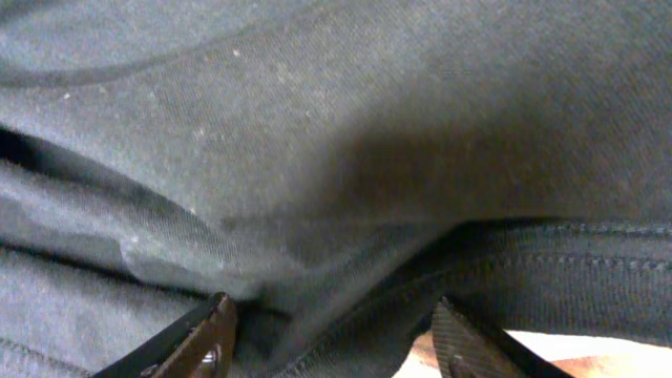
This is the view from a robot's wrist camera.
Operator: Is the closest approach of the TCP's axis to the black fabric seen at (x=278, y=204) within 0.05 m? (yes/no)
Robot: Yes.
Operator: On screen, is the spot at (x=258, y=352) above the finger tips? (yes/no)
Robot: No.
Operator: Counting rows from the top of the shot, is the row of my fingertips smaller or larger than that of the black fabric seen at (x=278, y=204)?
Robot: Larger.
